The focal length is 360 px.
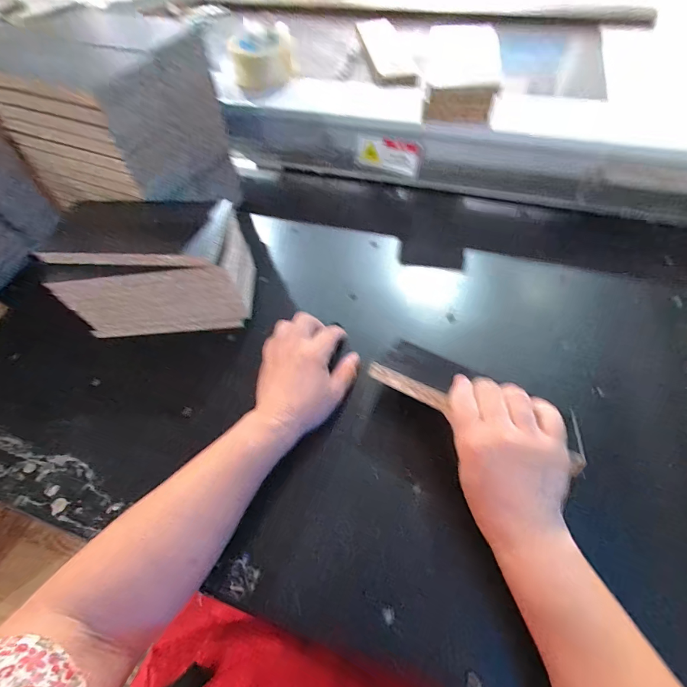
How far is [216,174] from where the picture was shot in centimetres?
54.8

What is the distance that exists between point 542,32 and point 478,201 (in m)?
0.372

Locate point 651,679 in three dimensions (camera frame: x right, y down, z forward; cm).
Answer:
(18.2, 19.8, 21.2)

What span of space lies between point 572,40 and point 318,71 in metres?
0.445

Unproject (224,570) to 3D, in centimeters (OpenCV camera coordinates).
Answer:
(-10.4, 19.9, 31.6)

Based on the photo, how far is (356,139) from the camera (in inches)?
21.77

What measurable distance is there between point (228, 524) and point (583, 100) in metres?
0.702

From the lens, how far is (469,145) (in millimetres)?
515

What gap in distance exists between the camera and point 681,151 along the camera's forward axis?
0.443 metres

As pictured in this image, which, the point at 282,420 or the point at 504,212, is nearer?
the point at 282,420

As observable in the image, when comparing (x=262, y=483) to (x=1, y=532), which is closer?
(x=262, y=483)

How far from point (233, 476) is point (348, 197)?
20.34 inches

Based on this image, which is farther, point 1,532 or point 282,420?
point 1,532

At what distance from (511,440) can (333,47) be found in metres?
0.738

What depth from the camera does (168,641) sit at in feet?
1.285

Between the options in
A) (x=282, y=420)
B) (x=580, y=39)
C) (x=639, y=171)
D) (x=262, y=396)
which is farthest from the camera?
(x=580, y=39)

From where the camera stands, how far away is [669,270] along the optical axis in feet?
1.624

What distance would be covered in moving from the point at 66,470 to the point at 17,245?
0.412m

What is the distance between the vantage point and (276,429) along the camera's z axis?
336 millimetres

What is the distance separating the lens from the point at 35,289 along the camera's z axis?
534 millimetres

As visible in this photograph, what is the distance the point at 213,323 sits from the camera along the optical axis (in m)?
0.458

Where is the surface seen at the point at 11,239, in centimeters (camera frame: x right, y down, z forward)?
(-51.1, -16.1, 55.4)

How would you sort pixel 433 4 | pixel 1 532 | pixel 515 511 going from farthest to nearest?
pixel 433 4 → pixel 1 532 → pixel 515 511
